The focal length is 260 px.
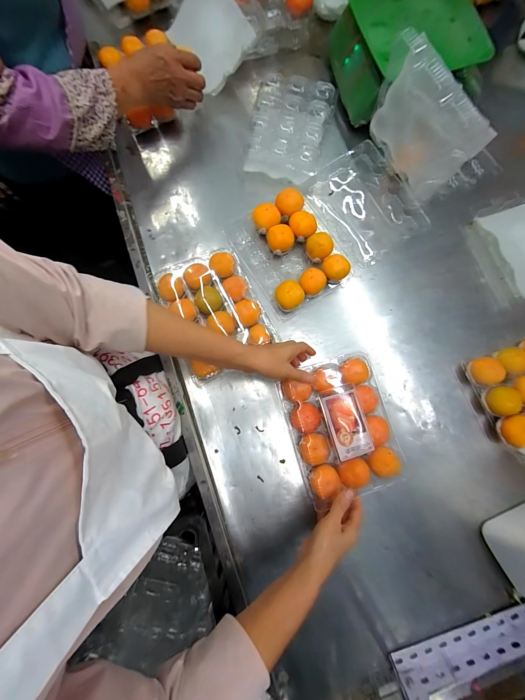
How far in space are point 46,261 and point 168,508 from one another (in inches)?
10.87

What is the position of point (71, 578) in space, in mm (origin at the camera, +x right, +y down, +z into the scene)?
(-127, 152, 176)

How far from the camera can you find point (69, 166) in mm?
552

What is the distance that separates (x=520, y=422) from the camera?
0.436m

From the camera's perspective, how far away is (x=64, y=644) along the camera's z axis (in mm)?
161

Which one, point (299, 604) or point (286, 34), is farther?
point (286, 34)

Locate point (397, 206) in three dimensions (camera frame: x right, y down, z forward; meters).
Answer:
(0.276, -0.294, 0.540)

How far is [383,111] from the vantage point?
1.588 ft

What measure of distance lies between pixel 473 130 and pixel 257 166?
36.2 cm

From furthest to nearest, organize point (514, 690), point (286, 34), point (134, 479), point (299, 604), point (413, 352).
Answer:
1. point (514, 690)
2. point (286, 34)
3. point (413, 352)
4. point (299, 604)
5. point (134, 479)

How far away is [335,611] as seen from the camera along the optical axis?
0.432 meters

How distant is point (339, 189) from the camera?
0.561 meters

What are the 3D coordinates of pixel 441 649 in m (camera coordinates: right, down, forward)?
(0.277, 0.464, 0.407)

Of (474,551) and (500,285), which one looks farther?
(500,285)

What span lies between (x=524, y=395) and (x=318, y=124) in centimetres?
64.6

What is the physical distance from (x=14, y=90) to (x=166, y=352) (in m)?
0.417

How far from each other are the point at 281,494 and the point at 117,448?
32.0 cm

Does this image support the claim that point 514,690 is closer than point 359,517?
No

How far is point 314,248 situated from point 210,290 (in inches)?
8.28

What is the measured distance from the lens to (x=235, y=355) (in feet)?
1.177

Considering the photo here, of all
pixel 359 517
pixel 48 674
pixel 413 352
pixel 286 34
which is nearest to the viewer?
pixel 48 674

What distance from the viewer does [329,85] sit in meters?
0.550

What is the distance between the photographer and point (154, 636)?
1.439 feet
